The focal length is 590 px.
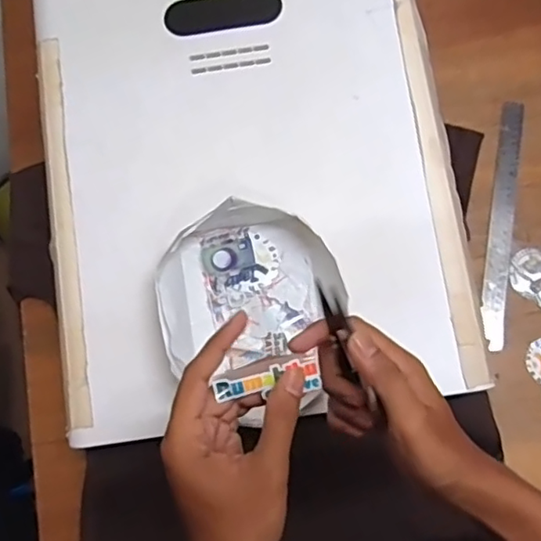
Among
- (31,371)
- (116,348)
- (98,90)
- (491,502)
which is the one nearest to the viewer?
(491,502)

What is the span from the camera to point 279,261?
566 millimetres

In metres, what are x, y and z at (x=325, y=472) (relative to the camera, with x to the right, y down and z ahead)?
(0.067, 0.247, 0.717)

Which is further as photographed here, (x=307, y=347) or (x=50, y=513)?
(x=50, y=513)

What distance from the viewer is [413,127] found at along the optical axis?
23.48 inches

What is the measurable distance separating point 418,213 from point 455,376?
0.518ft

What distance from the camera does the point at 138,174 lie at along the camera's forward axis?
0.596 metres

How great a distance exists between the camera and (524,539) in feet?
1.194

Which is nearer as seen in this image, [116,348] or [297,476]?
[116,348]

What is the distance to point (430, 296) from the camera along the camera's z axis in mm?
559

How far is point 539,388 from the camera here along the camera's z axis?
2.302 ft

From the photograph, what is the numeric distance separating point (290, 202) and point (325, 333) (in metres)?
0.225

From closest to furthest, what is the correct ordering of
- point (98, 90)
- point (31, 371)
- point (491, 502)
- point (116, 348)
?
point (491, 502)
point (116, 348)
point (98, 90)
point (31, 371)

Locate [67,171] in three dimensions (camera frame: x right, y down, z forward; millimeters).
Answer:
(-205, -100, 601)

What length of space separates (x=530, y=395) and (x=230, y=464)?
1.578 ft

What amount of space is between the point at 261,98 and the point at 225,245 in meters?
0.163

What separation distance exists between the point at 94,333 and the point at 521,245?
524 mm

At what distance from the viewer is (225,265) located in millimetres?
557

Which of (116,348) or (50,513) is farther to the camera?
(50,513)

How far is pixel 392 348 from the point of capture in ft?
1.280

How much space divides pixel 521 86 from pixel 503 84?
21 millimetres

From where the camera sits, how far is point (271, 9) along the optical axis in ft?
2.068

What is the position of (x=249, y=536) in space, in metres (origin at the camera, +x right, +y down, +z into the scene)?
(-0.012, 0.154, 0.337)
